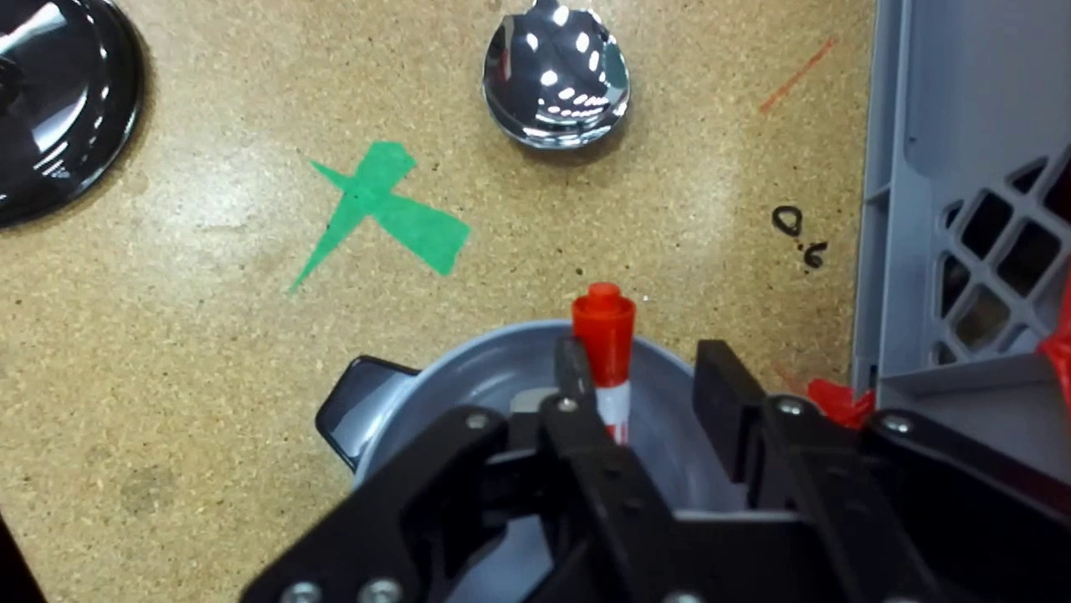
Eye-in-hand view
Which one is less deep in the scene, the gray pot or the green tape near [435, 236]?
gray pot

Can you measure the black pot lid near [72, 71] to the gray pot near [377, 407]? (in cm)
20.4

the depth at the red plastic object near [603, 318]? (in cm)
15.8

